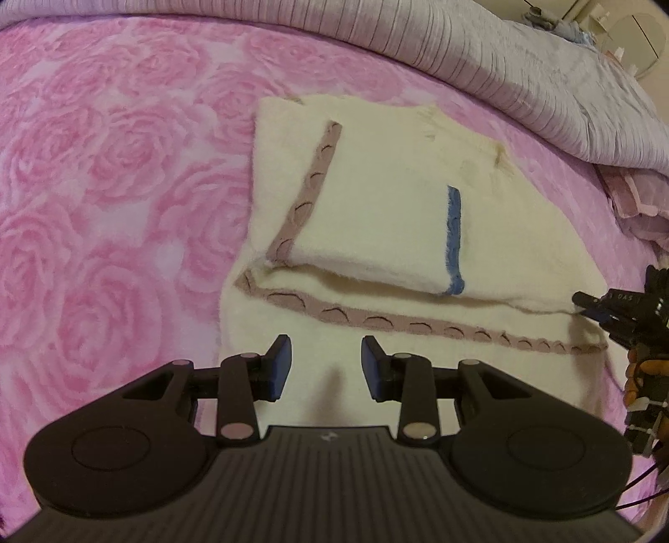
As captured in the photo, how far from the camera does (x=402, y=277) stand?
0.23 m

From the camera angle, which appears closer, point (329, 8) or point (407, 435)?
point (407, 435)

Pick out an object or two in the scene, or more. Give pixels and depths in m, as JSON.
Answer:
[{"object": "pink rose blanket", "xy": [105, 188], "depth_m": 0.196}, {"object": "cream knit garment", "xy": [389, 217], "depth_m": 0.256}, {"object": "grey ribbed duvet", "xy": [481, 54], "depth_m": 0.364}]

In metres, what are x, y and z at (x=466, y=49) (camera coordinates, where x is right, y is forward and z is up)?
(0.213, 0.359, 0.347)

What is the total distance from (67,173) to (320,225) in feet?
0.74

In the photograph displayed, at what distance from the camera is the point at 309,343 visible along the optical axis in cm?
19.3

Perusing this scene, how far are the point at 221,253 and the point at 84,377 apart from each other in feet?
0.42

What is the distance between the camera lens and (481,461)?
0.162 feet

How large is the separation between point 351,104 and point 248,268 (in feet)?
0.70

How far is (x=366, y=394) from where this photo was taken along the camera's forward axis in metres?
0.19

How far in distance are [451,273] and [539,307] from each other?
12.8cm

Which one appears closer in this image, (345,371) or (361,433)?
(361,433)

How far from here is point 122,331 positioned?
0.543ft

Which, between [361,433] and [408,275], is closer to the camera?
[361,433]

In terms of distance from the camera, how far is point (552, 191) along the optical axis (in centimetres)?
41.8

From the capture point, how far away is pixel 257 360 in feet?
0.34

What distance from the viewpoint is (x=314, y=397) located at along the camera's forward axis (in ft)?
0.59

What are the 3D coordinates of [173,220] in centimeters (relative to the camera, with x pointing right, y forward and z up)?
(-11.2, 20.7, 3.9)
